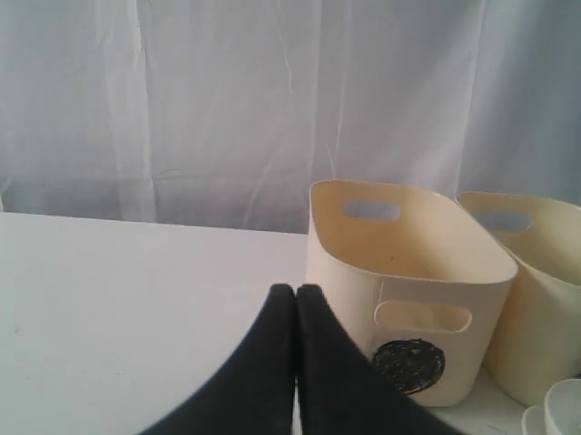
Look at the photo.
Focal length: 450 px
Measured at the fingertips, my distance to the circle bin at pixel [533, 353] is 38 cm.
